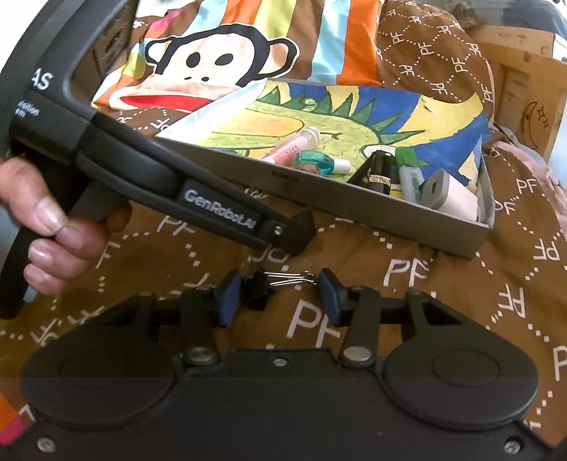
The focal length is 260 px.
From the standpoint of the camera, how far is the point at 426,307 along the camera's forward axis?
0.082 meters

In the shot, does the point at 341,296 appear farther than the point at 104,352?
Yes

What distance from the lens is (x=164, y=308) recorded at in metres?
0.088

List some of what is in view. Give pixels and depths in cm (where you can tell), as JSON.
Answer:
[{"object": "black binder clip", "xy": [260, 291], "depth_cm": 14.3}, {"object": "wedge", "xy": [303, 227]}]

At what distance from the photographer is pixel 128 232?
0.668 ft

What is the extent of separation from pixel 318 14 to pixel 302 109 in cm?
35.9

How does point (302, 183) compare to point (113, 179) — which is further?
point (302, 183)

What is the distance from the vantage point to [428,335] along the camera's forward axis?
2.43 inches

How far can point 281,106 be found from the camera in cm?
45.3

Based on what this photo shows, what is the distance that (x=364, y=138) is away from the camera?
356 mm

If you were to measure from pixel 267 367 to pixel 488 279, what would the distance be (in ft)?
0.616

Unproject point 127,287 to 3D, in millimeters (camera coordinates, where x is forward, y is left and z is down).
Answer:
(158, 106, 38)

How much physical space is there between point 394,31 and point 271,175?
56.7 centimetres

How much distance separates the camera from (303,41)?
0.523 meters

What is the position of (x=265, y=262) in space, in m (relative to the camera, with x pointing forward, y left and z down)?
(0.179, 0.012, 0.021)

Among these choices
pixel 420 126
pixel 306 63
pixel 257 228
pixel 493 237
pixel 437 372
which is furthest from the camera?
pixel 306 63

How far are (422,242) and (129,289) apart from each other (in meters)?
0.219

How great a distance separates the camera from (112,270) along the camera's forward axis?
0.550ft
